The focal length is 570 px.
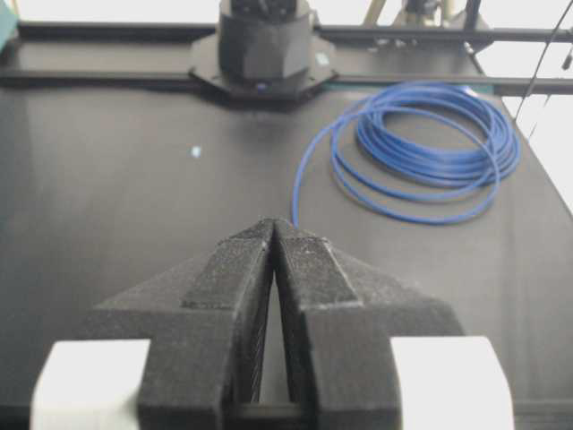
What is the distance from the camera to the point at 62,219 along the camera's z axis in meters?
0.486

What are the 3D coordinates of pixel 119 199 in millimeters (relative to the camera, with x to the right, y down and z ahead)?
(-140, -11, 510)

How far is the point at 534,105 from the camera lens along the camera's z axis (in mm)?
661

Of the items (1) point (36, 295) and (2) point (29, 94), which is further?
(2) point (29, 94)

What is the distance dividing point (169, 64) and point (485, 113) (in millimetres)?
387

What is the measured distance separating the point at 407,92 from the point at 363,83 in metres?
0.061

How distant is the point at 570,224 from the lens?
49.1cm

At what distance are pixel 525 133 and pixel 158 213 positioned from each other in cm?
39.5

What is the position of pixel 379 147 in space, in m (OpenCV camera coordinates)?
(0.103, -0.064, 0.572)

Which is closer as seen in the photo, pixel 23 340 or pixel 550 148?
pixel 23 340

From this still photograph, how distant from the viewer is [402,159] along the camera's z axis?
54.8cm

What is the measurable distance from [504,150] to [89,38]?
1.849ft

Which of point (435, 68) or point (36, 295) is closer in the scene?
point (36, 295)

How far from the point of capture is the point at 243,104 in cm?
67.0

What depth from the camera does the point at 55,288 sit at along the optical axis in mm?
418

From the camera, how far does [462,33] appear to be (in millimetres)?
777

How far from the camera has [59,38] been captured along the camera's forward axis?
30.87 inches

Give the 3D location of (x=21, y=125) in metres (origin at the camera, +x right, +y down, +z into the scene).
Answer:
(-0.278, -0.094, 0.622)

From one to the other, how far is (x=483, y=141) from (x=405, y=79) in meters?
0.137

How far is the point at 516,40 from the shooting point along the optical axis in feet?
2.560

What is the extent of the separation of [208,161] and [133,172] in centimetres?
7.2
